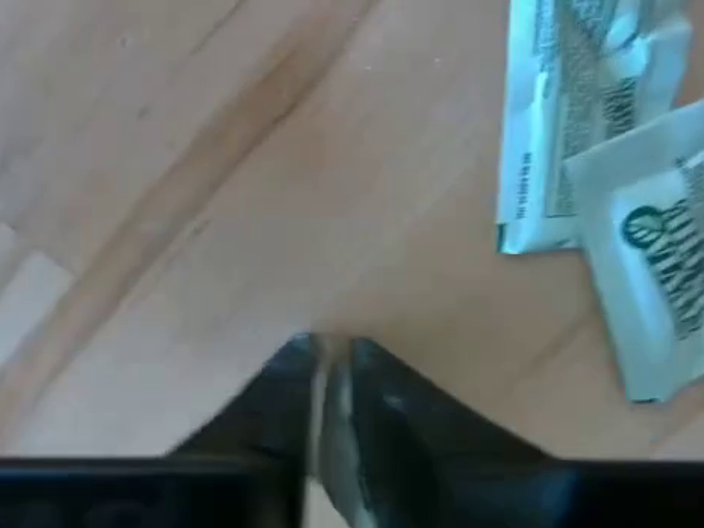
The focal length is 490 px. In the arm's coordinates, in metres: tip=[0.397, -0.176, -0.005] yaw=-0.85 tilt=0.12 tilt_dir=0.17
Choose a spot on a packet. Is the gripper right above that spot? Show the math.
Packet: pixel (668, 188)
Going straight down, the gripper lands at: (334, 363)
Gap right in the picture ≈ 0.059 m
Gap up in the picture ≈ 0.039 m
Picture right, in the arm's axes = (cos(yaw), sin(yaw)) = (cos(-0.85), sin(-0.85)) = (0.660, -0.751)
Picture up, in the arm's axes = (-sin(yaw), cos(yaw)) = (0.751, 0.660)
Move = gap right * picture right + gap up * picture up = 0.059 * (0.660, -0.751) + 0.039 * (0.751, 0.660) = (0.068, -0.019) m
Target = tip + move = (0.397, -0.176) + (0.068, -0.019) = (0.465, -0.195) m
Length of the move = sqrt(0.068^2 + (-0.019)^2) = 0.071 m
Lined up (within 0.02 m)? 0.071 >= 0.02, so no
